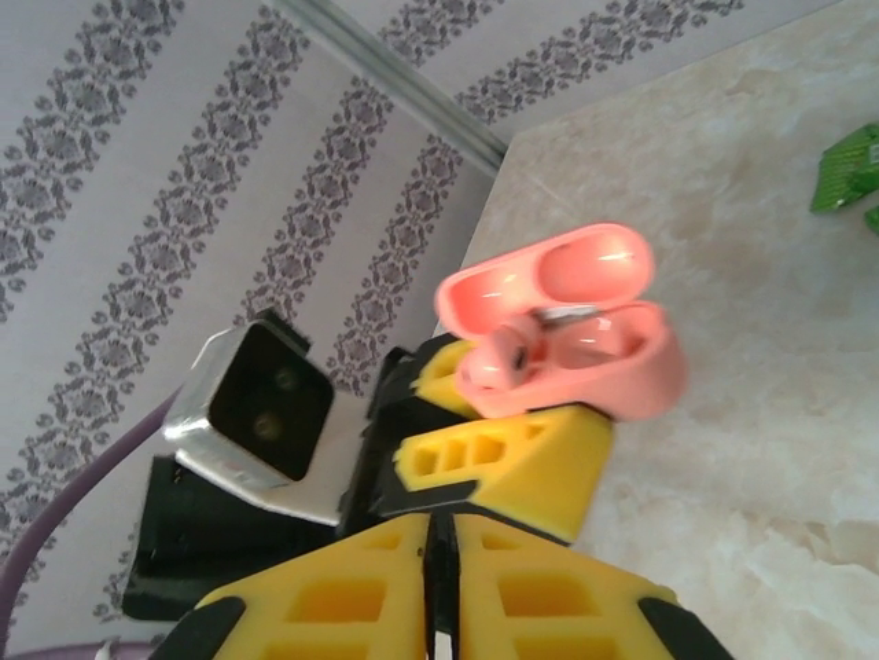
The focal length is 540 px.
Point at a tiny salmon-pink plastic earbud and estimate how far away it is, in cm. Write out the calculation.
Position in the image: (499, 360)
Endpoints: (488, 388), (518, 314)
Apparent size = √((518 - 488)² + (388 - 314)²) = 80 px
Real size ≈ 2.1 cm
Distance = focal length × real size / apparent size = 540 × 2.1 / 80 = 14.2 cm
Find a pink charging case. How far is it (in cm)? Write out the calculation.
Position in the image: (614, 360)
Endpoints: (456, 373), (660, 308)
Apparent size = √((660 - 456)² + (373 - 308)²) = 214 px
Real size ≈ 5.7 cm
Distance = focal length × real size / apparent size = 540 × 5.7 / 214 = 14.4 cm
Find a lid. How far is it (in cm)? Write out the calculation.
Position in the image: (596, 264)
Endpoints: (437, 307), (651, 254)
Apparent size = √((651 - 437)² + (307 - 254)²) = 220 px
Real size ≈ 5.9 cm
Distance = focal length × real size / apparent size = 540 × 5.9 / 220 = 14.5 cm
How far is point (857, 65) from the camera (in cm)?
40.8
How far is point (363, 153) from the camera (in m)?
0.741
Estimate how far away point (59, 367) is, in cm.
56.8
